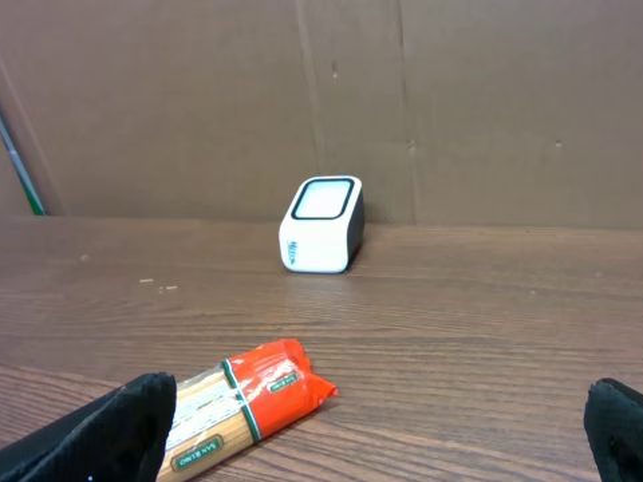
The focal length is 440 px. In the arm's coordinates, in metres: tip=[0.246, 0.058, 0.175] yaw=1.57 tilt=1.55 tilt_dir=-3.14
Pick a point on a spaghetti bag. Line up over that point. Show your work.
Spaghetti bag: pixel (260, 390)
Going straight down, the gripper lands: below the picture
Error right in the picture: about -0.106 m
Error up in the picture: about 0.170 m
Picture right, in the arm's axes = (cos(yaw), sin(yaw)) = (cos(1.57), sin(1.57)) = (0.001, 1.000)
Picture up, in the arm's axes = (-sin(yaw), cos(yaw)) = (-1.000, 0.001)
Move = error right * picture right + error up * picture up = -0.106 * (0.001, 1.000) + 0.170 * (-1.000, 0.001) = (-0.170, -0.106) m
Goal = tip + move = (0.246, 0.058) + (-0.170, -0.106) = (0.076, -0.048) m
Length of the move = sqrt((-0.170)^2 + (-0.106)^2) = 0.200 m
Lined up to begin with (within 0.02 m)? 0.200 >= 0.02, so no
